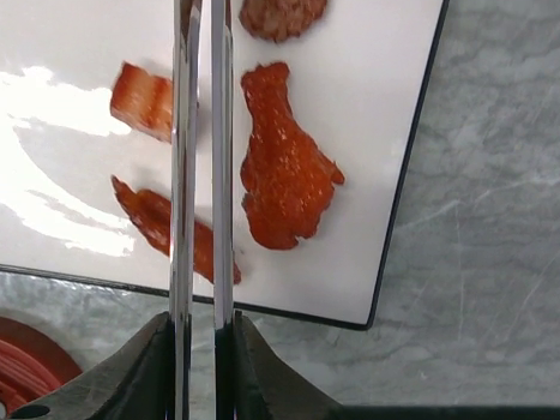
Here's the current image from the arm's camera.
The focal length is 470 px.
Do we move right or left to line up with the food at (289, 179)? Right
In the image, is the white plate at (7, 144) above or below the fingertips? Above
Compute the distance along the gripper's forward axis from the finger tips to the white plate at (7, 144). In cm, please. 8.3 cm
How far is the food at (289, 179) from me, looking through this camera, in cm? 17.7 cm
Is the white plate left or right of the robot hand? Left
